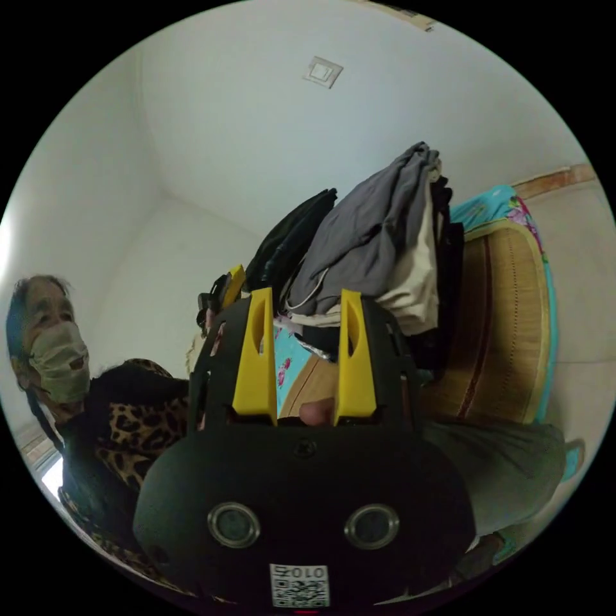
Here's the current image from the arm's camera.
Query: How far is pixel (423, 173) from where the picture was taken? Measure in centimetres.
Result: 17.8
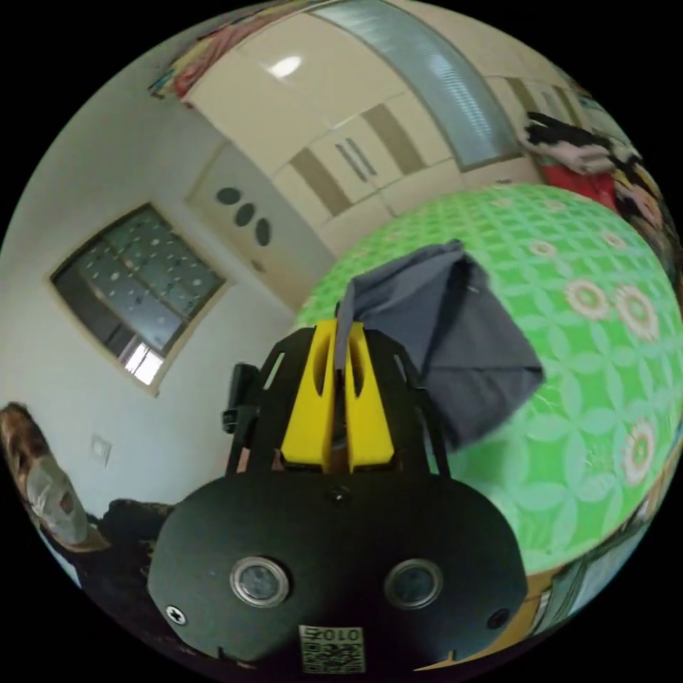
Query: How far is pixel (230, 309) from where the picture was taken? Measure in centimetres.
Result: 206.8
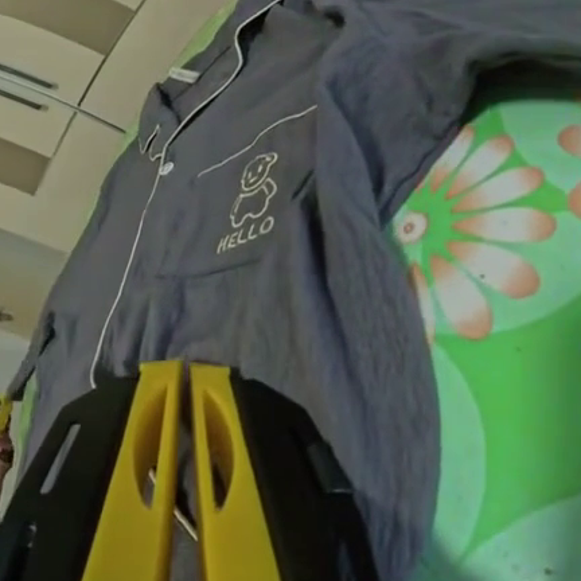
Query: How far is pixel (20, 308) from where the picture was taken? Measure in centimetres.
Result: 208.0
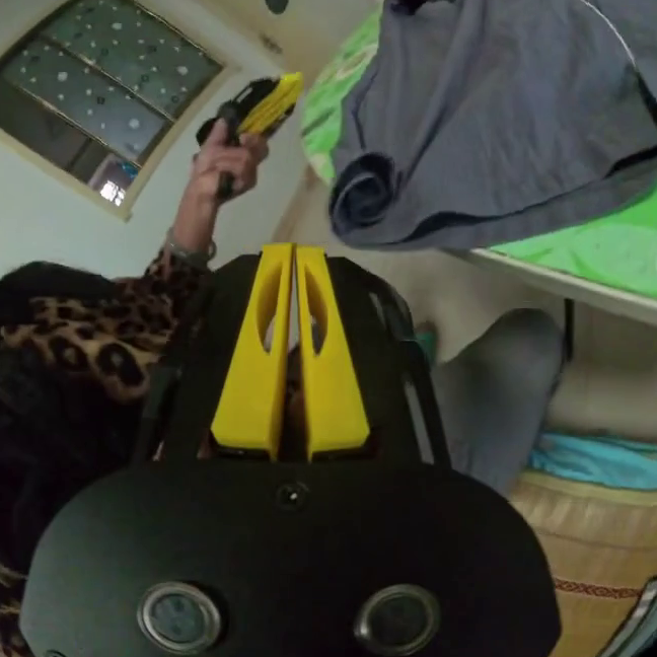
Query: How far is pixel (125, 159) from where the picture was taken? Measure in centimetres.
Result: 138.2
